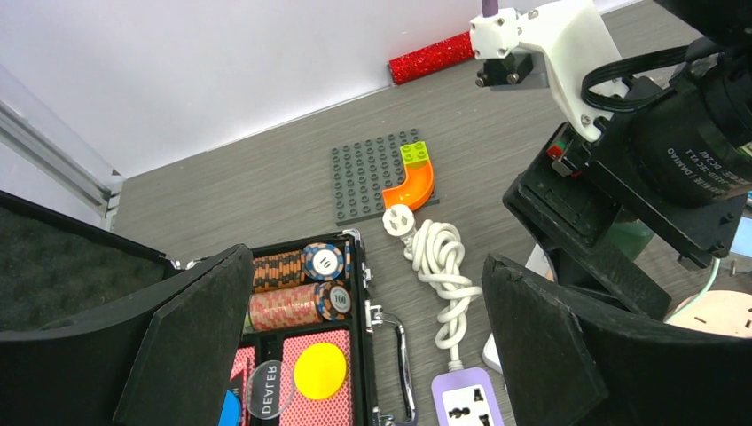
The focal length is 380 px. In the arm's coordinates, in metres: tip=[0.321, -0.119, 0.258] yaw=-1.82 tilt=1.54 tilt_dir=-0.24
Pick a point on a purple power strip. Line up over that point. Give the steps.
Purple power strip: at (471, 377)
Going straight down, the gripper lands at: (428, 403)
Offset right in the image ~ 0.039 m
Offset up in the image ~ 0.011 m
Image right, in the arm's axes = (cos(yaw), sin(yaw)) = (cos(-1.82), sin(-1.82)) = (-0.247, -0.969)
Image up, in the arm's axes = (-sin(yaw), cos(yaw)) = (0.969, -0.247)
Move = offset right * image right + offset up * image up = 0.039 * (-0.247, -0.969) + 0.011 * (0.969, -0.247) = (0.001, -0.041) m
New position = tip + move = (0.321, -0.119) + (0.001, -0.041) = (0.322, -0.160) m
Length of the move = sqrt(0.001**2 + (-0.041)**2) = 0.041 m
Lined up before moving (within 0.02 m)? 0.041 >= 0.02, so no
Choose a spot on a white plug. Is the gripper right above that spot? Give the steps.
White plug: at (398, 217)
Going straight down, the gripper lands at: (428, 403)
Offset right in the image ~ -0.012 m
Offset up in the image ~ 0.169 m
Image right, in the arm's axes = (cos(yaw), sin(yaw)) = (cos(-1.82), sin(-1.82)) = (-0.247, -0.969)
Image up, in the arm's axes = (-sin(yaw), cos(yaw)) = (0.969, -0.247)
Move = offset right * image right + offset up * image up = -0.012 * (-0.247, -0.969) + 0.169 * (0.969, -0.247) = (0.167, -0.030) m
New position = tip + move = (0.321, -0.119) + (0.167, -0.030) = (0.488, -0.149) m
Length of the move = sqrt(0.167**2 + (-0.030)**2) = 0.170 m
Lined up (within 0.02 m)? 0.170 >= 0.02, so no
